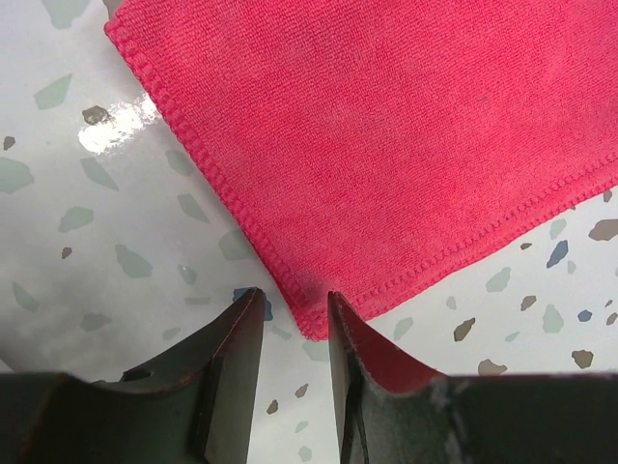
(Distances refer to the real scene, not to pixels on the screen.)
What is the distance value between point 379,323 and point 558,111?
12.2 cm

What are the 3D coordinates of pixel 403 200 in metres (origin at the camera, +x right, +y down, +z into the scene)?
(0.037, -0.014, 0.157)

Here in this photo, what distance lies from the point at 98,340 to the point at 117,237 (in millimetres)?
47

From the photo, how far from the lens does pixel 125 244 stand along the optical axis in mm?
145

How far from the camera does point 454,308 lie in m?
0.190

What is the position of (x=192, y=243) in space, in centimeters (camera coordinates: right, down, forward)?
(-4.9, 0.3, 15.1)

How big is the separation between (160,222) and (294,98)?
69mm

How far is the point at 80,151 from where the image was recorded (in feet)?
0.432

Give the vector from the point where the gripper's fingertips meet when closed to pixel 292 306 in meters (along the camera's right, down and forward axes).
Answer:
(-0.002, 0.007, 0.016)

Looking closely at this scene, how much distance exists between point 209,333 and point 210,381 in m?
0.028

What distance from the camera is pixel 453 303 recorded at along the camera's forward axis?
0.188m

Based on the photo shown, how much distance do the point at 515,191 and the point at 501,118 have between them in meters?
0.035

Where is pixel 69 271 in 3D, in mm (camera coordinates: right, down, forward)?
(-95, 14, 144)

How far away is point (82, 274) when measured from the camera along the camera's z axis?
14.6cm

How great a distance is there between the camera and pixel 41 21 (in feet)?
0.385

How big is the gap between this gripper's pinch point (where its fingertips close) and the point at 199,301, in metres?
0.043

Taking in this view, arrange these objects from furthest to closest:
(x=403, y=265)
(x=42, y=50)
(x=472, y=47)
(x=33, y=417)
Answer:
1. (x=403, y=265)
2. (x=472, y=47)
3. (x=42, y=50)
4. (x=33, y=417)

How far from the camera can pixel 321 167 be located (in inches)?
5.69

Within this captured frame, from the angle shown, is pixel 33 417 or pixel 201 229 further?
pixel 201 229

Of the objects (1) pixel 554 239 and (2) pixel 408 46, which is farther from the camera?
(1) pixel 554 239

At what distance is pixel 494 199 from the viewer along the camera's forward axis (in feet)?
0.549

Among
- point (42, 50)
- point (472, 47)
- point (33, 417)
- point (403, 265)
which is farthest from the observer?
point (403, 265)

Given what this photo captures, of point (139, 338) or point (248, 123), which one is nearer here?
point (248, 123)

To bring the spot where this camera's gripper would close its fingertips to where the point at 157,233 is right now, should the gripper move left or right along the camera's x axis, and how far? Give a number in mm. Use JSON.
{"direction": "left", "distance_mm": 53}

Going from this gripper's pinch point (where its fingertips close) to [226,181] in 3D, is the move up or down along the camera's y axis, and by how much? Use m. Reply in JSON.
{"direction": "up", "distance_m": 0.044}

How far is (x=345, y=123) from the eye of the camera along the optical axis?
0.461 feet

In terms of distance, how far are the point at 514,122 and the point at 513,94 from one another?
1.1 centimetres
